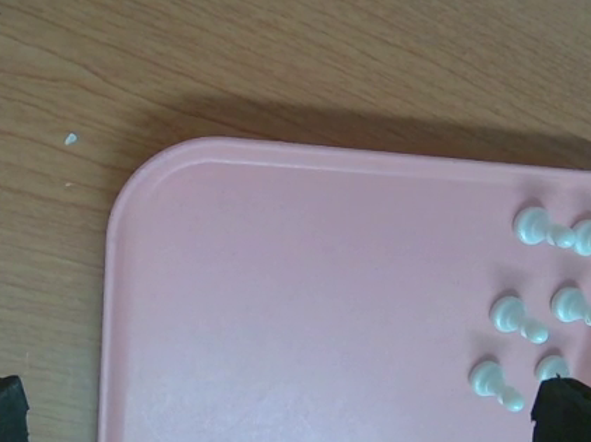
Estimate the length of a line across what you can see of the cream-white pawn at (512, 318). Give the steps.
Physical size: about 2.2 cm
Edges: (497, 302), (535, 343)
Size in the image = sqrt((535 - 497)^2 + (343 - 302)^2) = 56 px
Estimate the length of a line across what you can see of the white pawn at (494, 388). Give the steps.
Physical size: about 2.3 cm
Edges: (477, 365), (511, 411)
Size in the image = sqrt((511 - 477)^2 + (411 - 365)^2) = 57 px
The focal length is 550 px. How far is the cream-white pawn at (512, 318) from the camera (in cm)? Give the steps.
Distance = focal length * physical size / size in the image = 550 * 2.2 / 56 = 21.6 cm
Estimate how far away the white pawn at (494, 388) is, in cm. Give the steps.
Distance = focal length * physical size / size in the image = 550 * 2.3 / 57 = 22.2 cm
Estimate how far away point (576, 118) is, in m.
0.22
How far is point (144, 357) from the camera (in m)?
0.20
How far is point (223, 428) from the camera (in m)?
0.21
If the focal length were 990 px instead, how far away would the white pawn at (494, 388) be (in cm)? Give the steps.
Distance = focal length * physical size / size in the image = 990 * 2.3 / 57 = 39.9 cm
